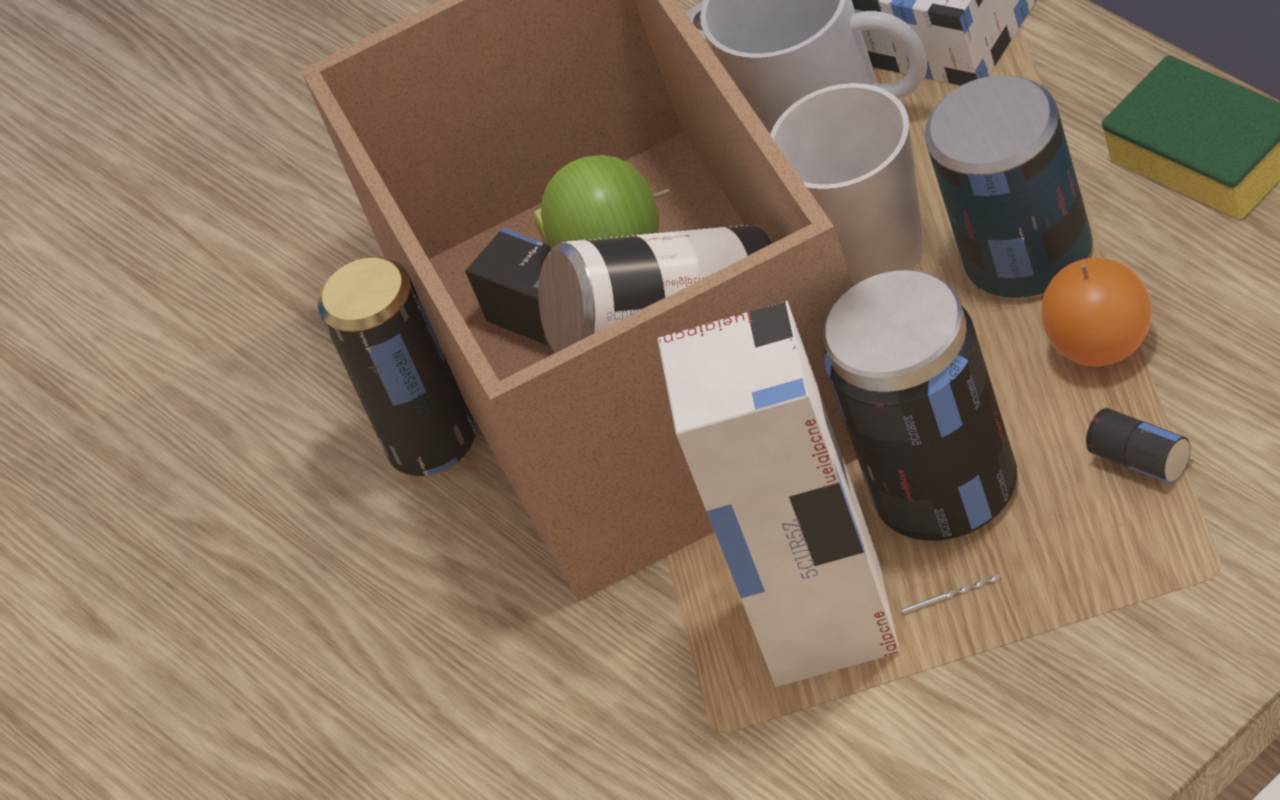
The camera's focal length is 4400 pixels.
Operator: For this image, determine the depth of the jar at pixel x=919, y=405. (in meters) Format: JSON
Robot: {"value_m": 2.26}
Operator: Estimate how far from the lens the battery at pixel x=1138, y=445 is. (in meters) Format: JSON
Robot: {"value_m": 2.33}
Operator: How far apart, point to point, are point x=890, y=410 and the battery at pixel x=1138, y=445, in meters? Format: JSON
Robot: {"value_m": 0.15}
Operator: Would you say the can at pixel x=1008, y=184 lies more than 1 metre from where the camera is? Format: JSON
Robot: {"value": true}
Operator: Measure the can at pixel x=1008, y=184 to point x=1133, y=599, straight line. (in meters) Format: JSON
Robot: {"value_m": 0.24}
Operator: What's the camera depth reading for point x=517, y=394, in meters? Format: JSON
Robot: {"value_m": 2.27}
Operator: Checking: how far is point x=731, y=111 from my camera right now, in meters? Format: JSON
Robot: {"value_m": 2.37}
